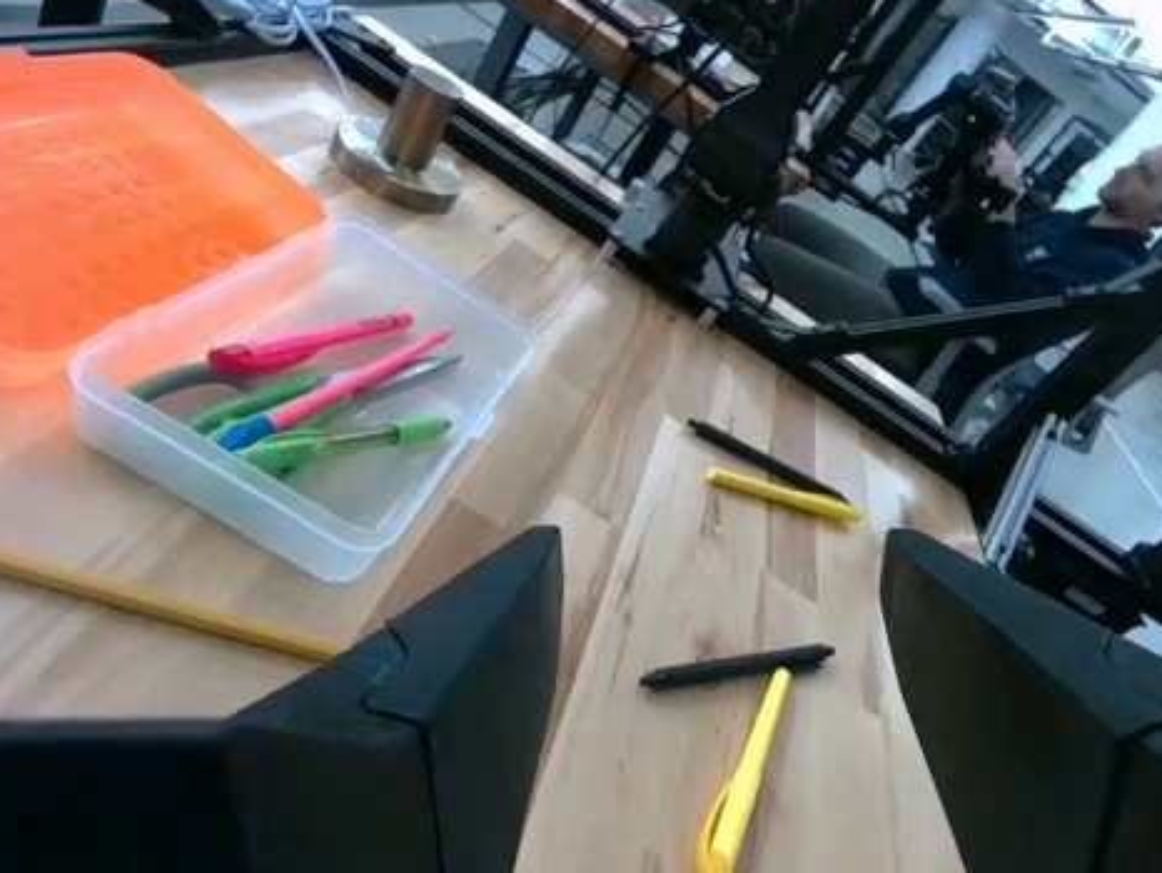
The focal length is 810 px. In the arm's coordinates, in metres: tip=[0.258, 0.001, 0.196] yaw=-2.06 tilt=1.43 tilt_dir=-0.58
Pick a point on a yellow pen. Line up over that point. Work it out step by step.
Yellow pen: pixel (724, 826)
Where the gripper would land: below the picture
Error right in the picture: about 0.134 m
Error up in the picture: about 0.117 m
Picture right, in the arm's axes = (cos(yaw), sin(yaw)) = (cos(-2.06), sin(-2.06)) = (-0.470, -0.883)
Picture up, in the arm's axes = (-sin(yaw), cos(yaw)) = (0.883, -0.470)
Move = error right * picture right + error up * picture up = 0.134 * (-0.470, -0.883) + 0.117 * (0.883, -0.470) = (0.040, -0.173) m
New position = tip + move = (0.258, 0.001) + (0.040, -0.173) = (0.298, -0.172) m
Distance to move = sqrt(0.040^2 + (-0.173)^2) = 0.178 m
Lined up before the move (within 0.02 m)? 0.178 >= 0.02, so no
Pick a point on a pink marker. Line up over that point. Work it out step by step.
Pink marker: pixel (302, 407)
Where the gripper would land: below the picture
Error right in the picture: about -0.091 m
Error up in the picture: about 0.222 m
Picture right, in the arm's axes = (cos(yaw), sin(yaw)) = (cos(-2.06), sin(-2.06)) = (-0.470, -0.883)
Picture up, in the arm's axes = (-sin(yaw), cos(yaw)) = (0.883, -0.470)
Move = error right * picture right + error up * picture up = -0.091 * (-0.470, -0.883) + 0.222 * (0.883, -0.470) = (0.239, -0.024) m
New position = tip + move = (0.258, 0.001) + (0.239, -0.024) = (0.497, -0.023) m
Distance to move = sqrt(0.239^2 + (-0.024)^2) = 0.240 m
Lined up before the move (within 0.02 m)? 0.240 >= 0.02, so no
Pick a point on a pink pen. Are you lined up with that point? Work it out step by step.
Pink pen: pixel (248, 360)
Where the gripper would land: below the picture
Error right in the picture: about -0.121 m
Error up in the picture: about 0.234 m
Picture right, in the arm's axes = (cos(yaw), sin(yaw)) = (cos(-2.06), sin(-2.06)) = (-0.470, -0.883)
Picture up, in the arm's axes = (-sin(yaw), cos(yaw)) = (0.883, -0.470)
Move = error right * picture right + error up * picture up = -0.121 * (-0.470, -0.883) + 0.234 * (0.883, -0.470) = (0.263, -0.003) m
New position = tip + move = (0.258, 0.001) + (0.263, -0.003) = (0.521, -0.002) m
Distance to move = sqrt(0.263^2 + (-0.003)^2) = 0.263 m
Lined up (within 0.02 m)? 0.263 >= 0.02, so no
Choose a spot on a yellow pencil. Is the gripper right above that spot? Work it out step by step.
Yellow pencil: pixel (38, 569)
Where the gripper would land: below the picture
Error right in the picture: about -0.128 m
Error up in the picture: about 0.113 m
Picture right, in the arm's axes = (cos(yaw), sin(yaw)) = (cos(-2.06), sin(-2.06)) = (-0.470, -0.883)
Picture up, in the arm's axes = (-sin(yaw), cos(yaw)) = (0.883, -0.470)
Move = error right * picture right + error up * picture up = -0.128 * (-0.470, -0.883) + 0.113 * (0.883, -0.470) = (0.160, 0.060) m
New position = tip + move = (0.258, 0.001) + (0.160, 0.060) = (0.418, 0.061) m
Distance to move = sqrt(0.160^2 + 0.060^2) = 0.171 m
Lined up (within 0.02 m)? 0.171 >= 0.02, so no
